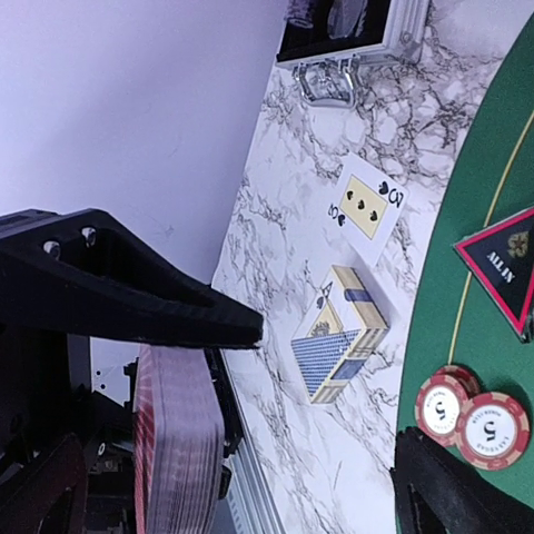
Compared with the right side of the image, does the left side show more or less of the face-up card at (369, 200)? Less
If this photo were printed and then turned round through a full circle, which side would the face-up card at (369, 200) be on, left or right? Right
